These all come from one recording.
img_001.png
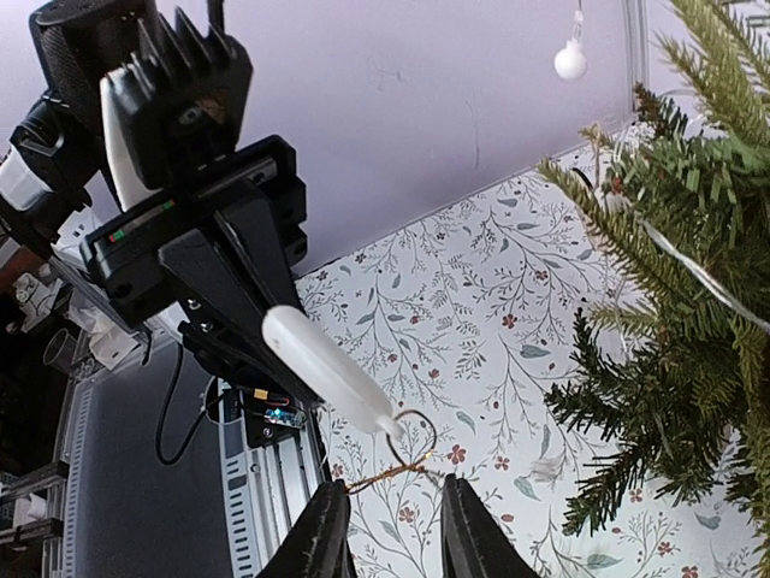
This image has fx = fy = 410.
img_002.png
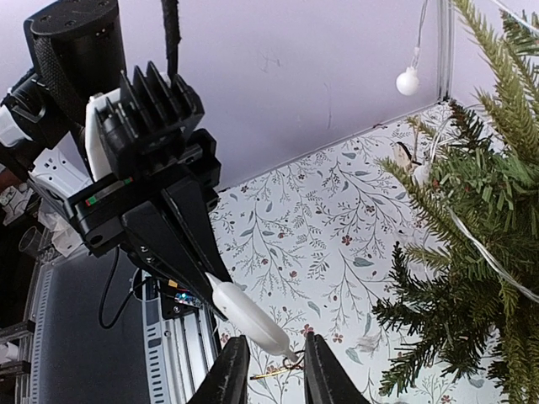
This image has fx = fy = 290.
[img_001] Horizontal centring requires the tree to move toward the left.
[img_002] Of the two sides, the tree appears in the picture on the right.
